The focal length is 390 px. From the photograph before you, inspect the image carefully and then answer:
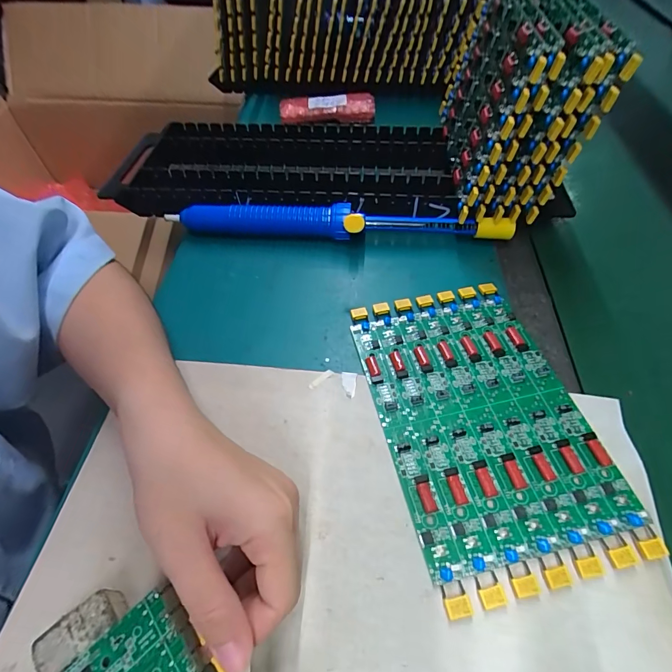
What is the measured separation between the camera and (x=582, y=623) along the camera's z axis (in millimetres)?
197

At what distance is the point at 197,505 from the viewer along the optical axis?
0.17 metres

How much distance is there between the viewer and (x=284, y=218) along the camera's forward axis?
1.184ft

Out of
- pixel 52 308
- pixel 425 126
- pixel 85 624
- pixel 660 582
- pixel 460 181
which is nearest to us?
pixel 85 624

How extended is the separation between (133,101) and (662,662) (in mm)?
990

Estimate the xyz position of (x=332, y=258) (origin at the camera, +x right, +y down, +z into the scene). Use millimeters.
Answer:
(-3, -72, 359)

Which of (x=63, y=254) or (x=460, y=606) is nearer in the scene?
(x=460, y=606)

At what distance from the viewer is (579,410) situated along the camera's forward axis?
0.27 meters

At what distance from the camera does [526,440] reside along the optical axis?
9.83 inches

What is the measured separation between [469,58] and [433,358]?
1.042 feet

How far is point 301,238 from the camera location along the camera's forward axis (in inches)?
14.41

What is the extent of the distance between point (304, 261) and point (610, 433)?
0.893 ft

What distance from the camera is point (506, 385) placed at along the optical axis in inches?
10.75

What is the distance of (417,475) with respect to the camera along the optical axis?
238 millimetres

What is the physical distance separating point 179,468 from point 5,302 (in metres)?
0.16

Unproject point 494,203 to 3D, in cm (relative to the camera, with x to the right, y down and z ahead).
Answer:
(14.1, -11.9, 34.5)

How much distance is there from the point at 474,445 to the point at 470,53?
0.38 meters

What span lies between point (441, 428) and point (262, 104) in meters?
0.52

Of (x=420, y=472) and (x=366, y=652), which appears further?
(x=420, y=472)

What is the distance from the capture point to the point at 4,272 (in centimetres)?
22.6

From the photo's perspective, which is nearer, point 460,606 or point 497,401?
point 460,606

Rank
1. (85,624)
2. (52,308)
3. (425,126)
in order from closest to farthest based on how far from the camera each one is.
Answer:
(85,624)
(52,308)
(425,126)

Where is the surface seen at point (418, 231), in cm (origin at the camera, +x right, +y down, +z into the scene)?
(7.7, -9.8, 36.2)
